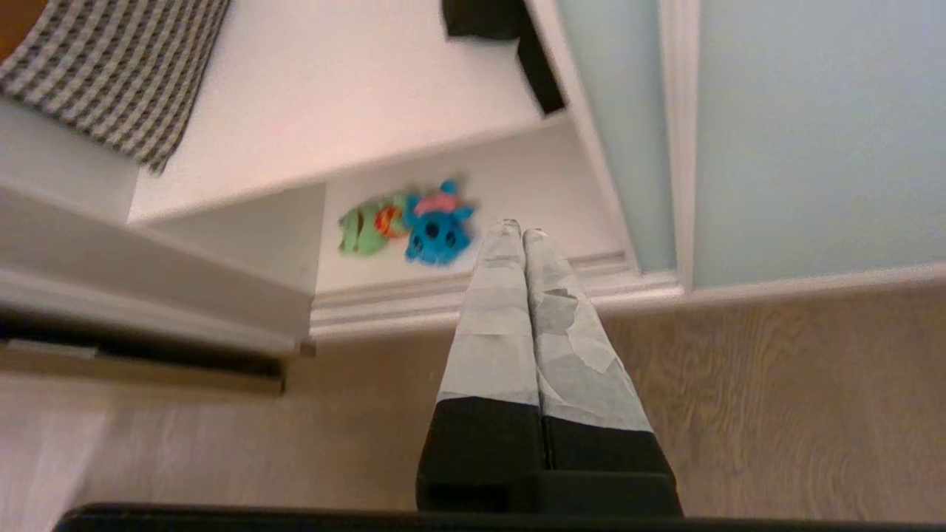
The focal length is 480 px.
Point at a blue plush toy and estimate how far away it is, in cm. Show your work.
Position in the image: (434, 215)
Edge pixels: (437, 193), (437, 264)
Apparent span = 264 - 193 = 71 px
True span ≈ 16.2 cm
Depth = focal length * true span / apparent span = 480 * 16.2 / 71 = 109.5 cm
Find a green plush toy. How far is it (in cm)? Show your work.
Position in the image: (372, 226)
Edge pixels: (342, 232), (402, 221)
Apparent span = sqrt((402 - 342)^2 + (232 - 221)^2) = 61 px
True span ≈ 14.3 cm
Depth = focal length * true span / apparent span = 480 * 14.3 / 61 = 112.5 cm
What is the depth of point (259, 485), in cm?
117.2
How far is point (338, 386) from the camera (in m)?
1.17
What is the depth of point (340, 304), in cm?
115.4
